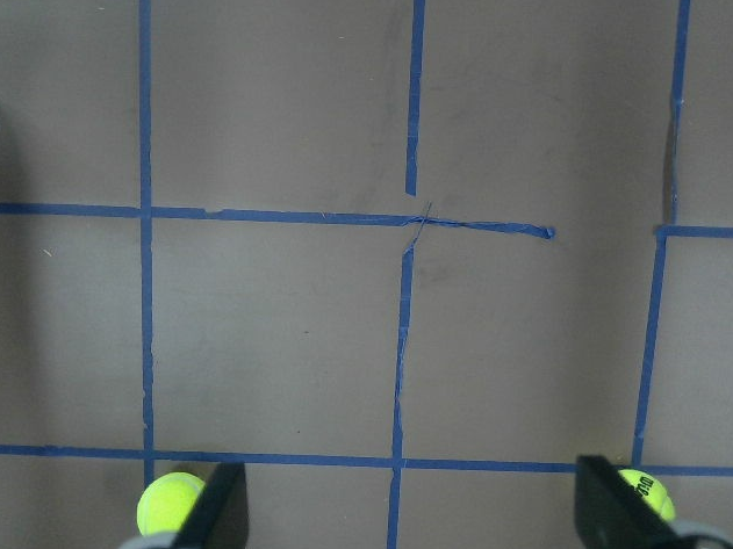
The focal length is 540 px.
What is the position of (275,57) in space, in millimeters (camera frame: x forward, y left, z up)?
(483, 81, 194)

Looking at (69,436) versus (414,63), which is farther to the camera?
(69,436)

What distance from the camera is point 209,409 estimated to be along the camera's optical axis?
52.4cm

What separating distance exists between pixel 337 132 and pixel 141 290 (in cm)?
23.6

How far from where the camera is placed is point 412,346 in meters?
0.518

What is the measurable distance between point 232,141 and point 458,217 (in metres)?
0.218

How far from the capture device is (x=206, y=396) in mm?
523

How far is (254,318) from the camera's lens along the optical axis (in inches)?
20.21

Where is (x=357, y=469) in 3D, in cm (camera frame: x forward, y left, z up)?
(53.4, 0.9, -19.4)

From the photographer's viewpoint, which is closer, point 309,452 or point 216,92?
point 216,92

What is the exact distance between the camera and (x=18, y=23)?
0.477 m

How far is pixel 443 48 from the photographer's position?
0.483m

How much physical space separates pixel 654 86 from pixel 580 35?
0.083 m

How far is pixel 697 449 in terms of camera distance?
1.754ft

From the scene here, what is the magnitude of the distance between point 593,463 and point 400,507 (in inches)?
17.49

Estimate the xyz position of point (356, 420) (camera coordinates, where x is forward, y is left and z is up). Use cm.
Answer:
(52.7, 1.0, -14.3)

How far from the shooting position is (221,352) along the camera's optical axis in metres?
0.517

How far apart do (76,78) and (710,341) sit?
0.642 m

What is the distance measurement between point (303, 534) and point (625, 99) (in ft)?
1.705

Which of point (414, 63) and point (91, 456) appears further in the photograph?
point (91, 456)

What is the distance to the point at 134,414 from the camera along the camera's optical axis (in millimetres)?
524
